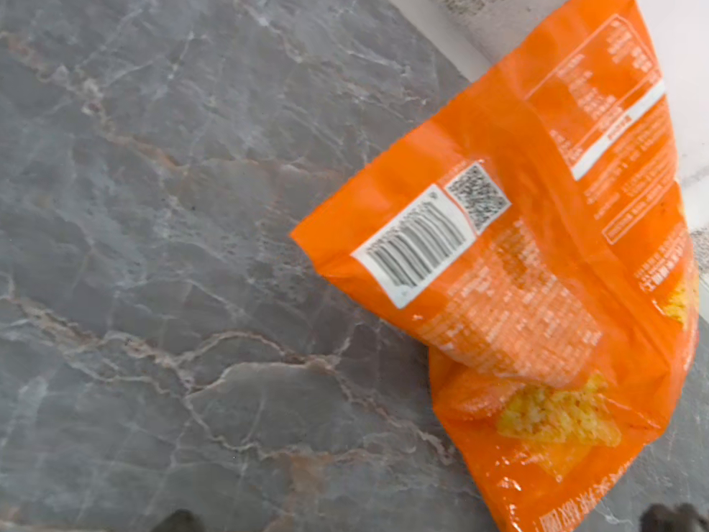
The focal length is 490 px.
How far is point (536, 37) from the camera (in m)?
0.145
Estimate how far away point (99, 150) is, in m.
0.122
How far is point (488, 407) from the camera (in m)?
0.147
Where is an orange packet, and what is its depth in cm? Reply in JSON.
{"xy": [508, 237], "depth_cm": 13.3}
